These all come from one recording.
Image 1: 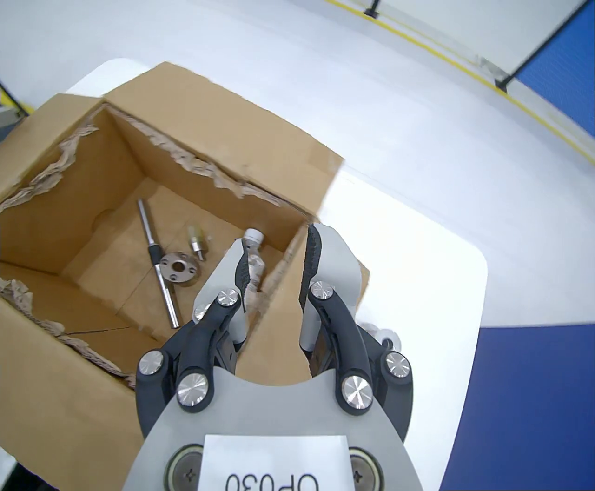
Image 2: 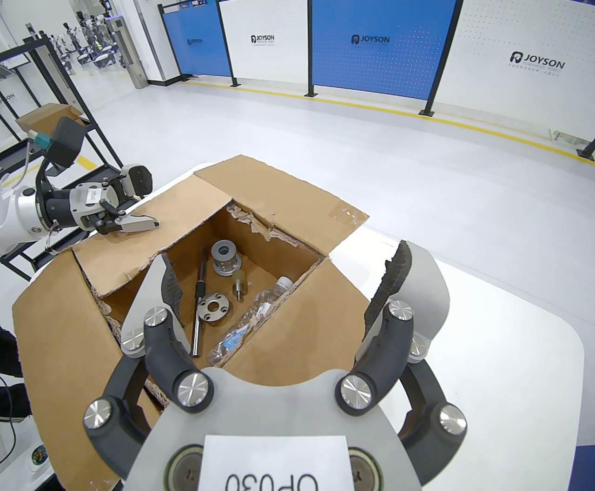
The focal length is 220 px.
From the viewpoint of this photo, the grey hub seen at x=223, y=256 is 16.8 inches away.
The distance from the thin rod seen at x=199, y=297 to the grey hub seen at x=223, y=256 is 3.4 inches.
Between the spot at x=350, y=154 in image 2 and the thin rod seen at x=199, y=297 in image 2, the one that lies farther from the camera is the spot at x=350, y=154 in image 2.
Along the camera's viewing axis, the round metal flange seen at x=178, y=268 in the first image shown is 13.9 inches out.
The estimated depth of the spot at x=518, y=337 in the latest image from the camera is 13.1 inches.
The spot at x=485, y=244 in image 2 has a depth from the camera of 46.6 inches.
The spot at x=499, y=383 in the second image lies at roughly 11.8 inches from the camera.
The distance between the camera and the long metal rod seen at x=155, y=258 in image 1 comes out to 13.9 inches.
